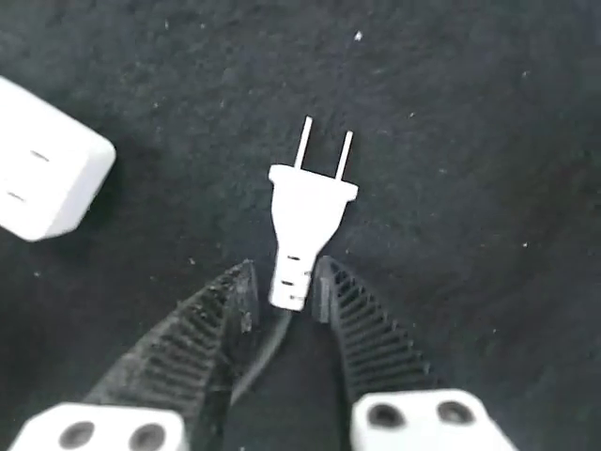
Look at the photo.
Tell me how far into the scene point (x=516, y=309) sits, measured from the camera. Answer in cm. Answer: Roughly 13.9 centimetres.
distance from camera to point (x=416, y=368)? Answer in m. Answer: Roughly 0.086 metres.
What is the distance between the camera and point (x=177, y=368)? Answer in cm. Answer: 8.2 centimetres from the camera.
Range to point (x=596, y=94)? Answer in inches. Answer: It's roughly 5.1 inches from the lens.
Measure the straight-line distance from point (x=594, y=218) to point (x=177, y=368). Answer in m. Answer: About 0.132 metres.
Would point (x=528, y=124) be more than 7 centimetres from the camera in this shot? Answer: Yes.
